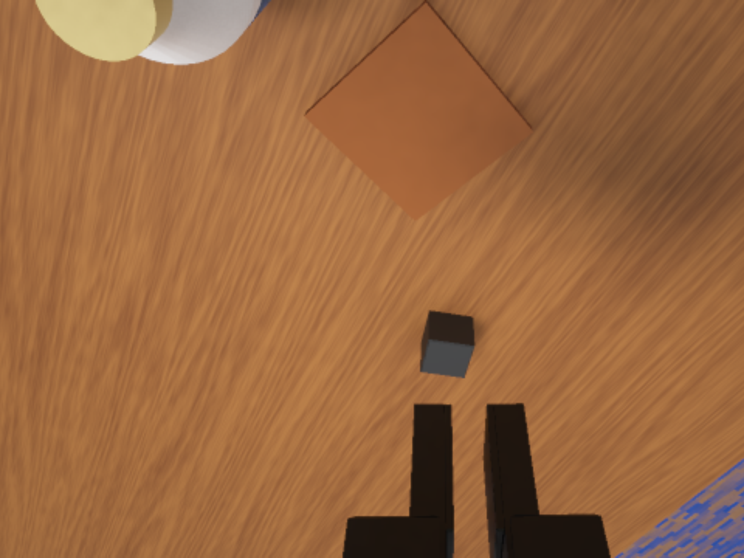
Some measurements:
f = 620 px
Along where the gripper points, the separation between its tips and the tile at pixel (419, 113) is 0.22 m.
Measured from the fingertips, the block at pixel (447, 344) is 0.25 m away.
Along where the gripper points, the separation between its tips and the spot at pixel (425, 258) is 0.22 m.
